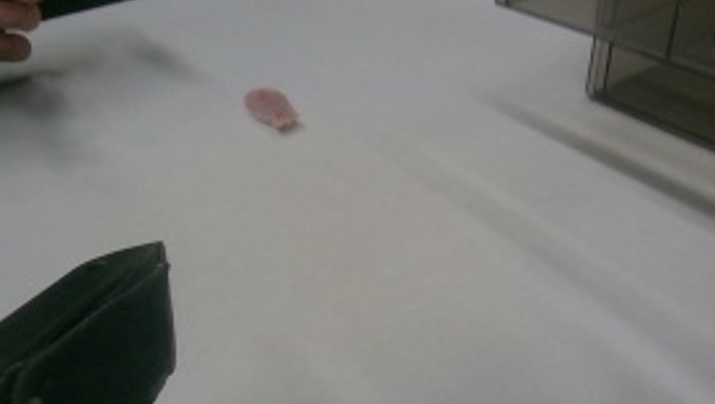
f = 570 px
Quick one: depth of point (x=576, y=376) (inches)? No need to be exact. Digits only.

6

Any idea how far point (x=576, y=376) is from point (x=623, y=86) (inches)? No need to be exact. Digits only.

7

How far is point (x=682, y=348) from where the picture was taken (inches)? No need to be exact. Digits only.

7

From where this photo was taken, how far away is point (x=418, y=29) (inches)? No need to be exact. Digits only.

16

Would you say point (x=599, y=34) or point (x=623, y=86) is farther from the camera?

point (x=623, y=86)

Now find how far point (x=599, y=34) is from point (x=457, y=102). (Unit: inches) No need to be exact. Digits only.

5

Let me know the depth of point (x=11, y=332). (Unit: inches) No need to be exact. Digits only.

2

